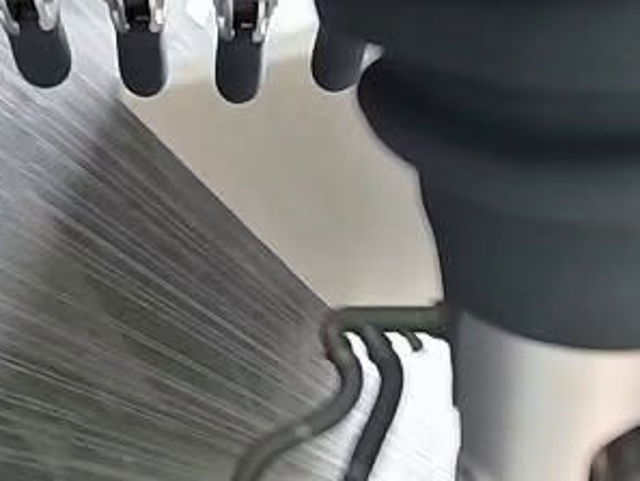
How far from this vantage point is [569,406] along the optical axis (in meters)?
0.07

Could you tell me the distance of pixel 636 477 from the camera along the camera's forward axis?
3.23 inches

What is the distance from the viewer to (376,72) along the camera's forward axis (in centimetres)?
6.6

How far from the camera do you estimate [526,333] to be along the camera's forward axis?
2.83 inches

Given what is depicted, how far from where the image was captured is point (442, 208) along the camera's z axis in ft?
0.22

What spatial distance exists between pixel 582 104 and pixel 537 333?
0.03 meters

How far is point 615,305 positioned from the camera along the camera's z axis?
0.07 metres

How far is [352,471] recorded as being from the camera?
0.90 meters

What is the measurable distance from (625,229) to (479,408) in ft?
0.10

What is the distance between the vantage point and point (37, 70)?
0.471 feet

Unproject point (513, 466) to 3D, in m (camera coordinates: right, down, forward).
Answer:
(0.022, 0.027, 0.084)

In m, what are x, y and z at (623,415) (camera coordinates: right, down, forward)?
(0.031, 0.018, 0.075)

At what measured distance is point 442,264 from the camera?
7.6 cm

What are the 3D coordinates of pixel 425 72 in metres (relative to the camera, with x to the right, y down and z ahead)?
(0.009, -0.015, 0.060)

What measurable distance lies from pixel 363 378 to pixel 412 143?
96.4cm
